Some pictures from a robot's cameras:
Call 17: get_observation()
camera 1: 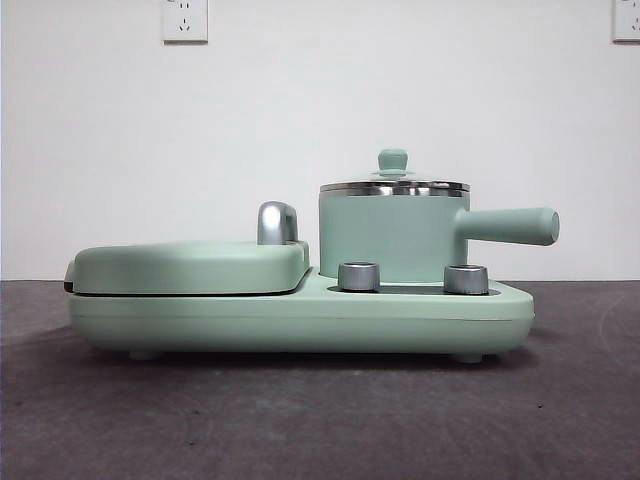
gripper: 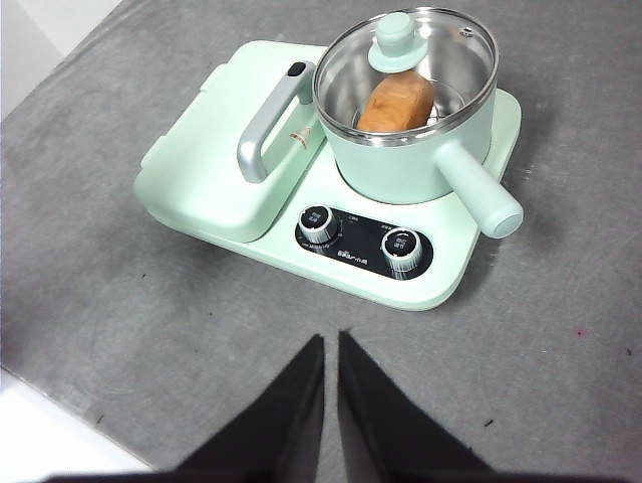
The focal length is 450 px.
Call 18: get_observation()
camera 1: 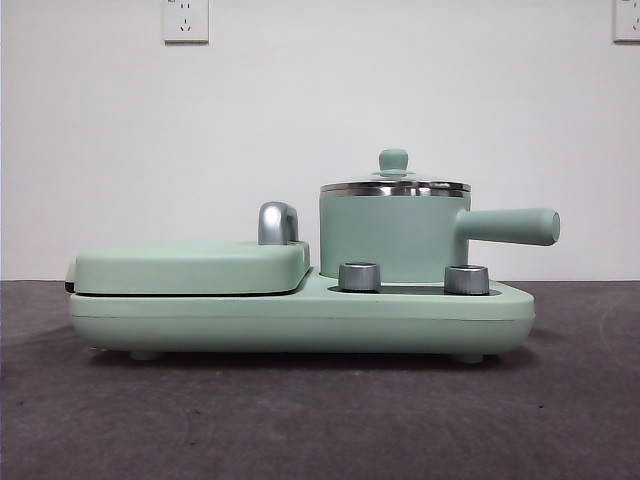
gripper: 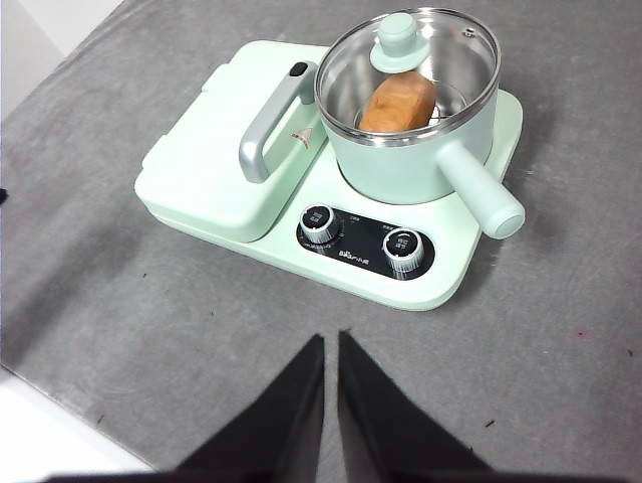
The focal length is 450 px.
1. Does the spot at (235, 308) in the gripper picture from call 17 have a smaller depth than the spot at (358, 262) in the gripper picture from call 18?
no
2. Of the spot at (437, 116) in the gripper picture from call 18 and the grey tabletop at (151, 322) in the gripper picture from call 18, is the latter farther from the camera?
yes
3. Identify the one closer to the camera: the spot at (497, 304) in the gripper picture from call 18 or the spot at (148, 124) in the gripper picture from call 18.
the spot at (497, 304) in the gripper picture from call 18
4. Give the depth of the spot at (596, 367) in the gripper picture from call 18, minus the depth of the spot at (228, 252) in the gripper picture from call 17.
-15.4 cm
